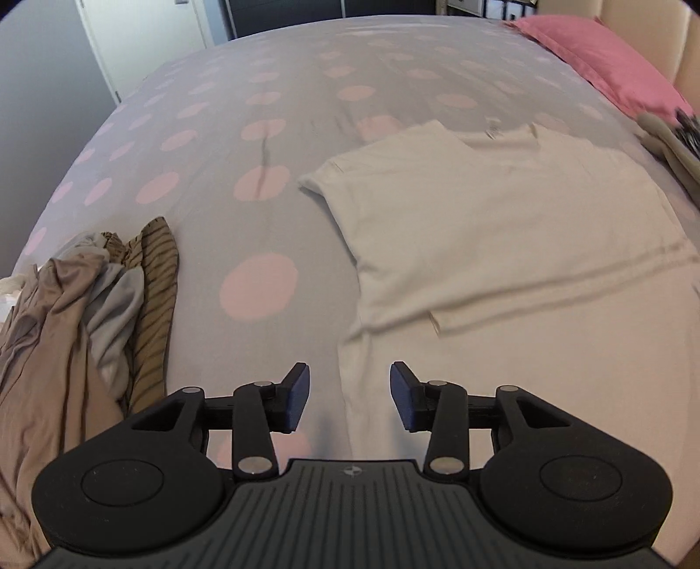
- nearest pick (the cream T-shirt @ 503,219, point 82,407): Point 82,407.
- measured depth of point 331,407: 224 millimetres.
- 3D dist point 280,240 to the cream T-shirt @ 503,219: 225 millimetres.
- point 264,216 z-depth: 334 millimetres.
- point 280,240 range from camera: 312 millimetres.
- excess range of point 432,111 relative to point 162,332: 203 millimetres.
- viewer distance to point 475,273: 264 millimetres.
